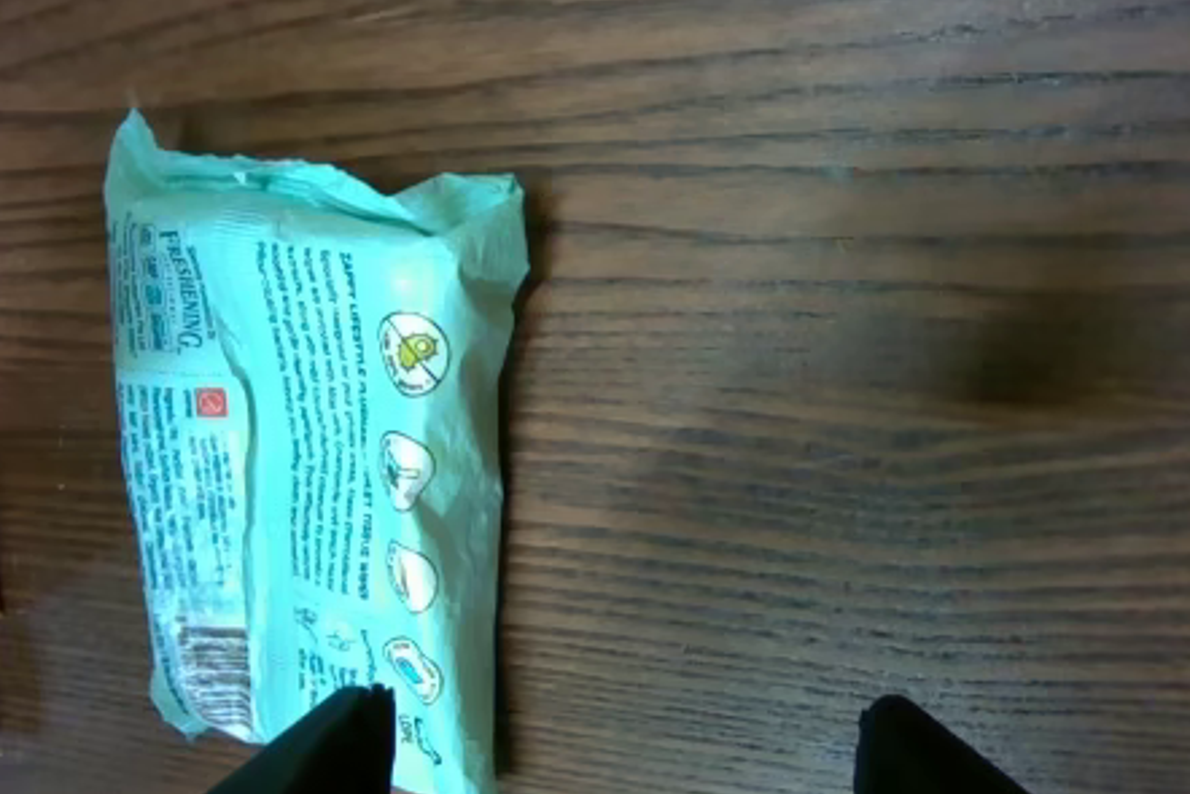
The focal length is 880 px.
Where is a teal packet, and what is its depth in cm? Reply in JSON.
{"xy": [310, 294], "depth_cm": 13.4}
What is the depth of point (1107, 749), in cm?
13.6
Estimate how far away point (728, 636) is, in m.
0.15
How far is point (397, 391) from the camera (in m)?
0.13
